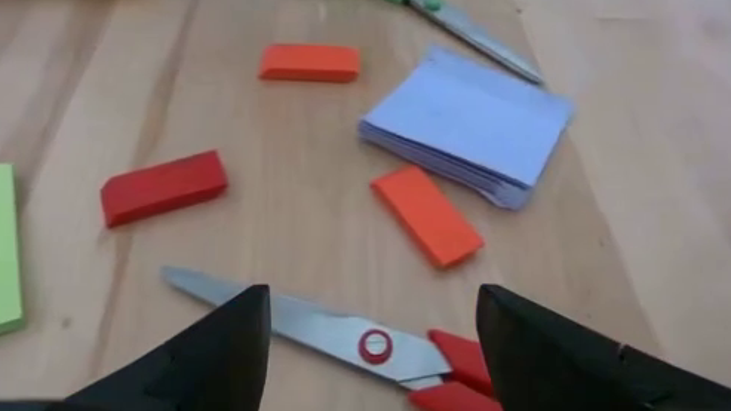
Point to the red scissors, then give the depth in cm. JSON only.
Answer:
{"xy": [361, 350], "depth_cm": 15.2}

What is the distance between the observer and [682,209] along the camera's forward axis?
20.7 cm

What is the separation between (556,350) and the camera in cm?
7.7

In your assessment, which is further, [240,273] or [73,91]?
[73,91]

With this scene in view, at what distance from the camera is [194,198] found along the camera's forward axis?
185 mm

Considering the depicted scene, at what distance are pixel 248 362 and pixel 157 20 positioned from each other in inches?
9.54

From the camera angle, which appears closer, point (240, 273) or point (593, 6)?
point (240, 273)

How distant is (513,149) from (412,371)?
110 millimetres

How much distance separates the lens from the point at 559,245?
191 mm

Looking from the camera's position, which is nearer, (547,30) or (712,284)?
(712,284)

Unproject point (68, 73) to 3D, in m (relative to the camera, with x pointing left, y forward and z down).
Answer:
(0.149, 0.230, -0.066)

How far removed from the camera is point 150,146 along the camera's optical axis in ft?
0.673

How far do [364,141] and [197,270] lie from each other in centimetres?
9.2

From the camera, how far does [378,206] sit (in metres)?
0.195

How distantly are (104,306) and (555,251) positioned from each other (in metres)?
0.166

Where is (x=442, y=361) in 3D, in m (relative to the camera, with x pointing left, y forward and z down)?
(-0.024, 0.152, 0.049)

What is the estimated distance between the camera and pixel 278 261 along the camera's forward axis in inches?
6.90

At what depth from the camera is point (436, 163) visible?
0.204m
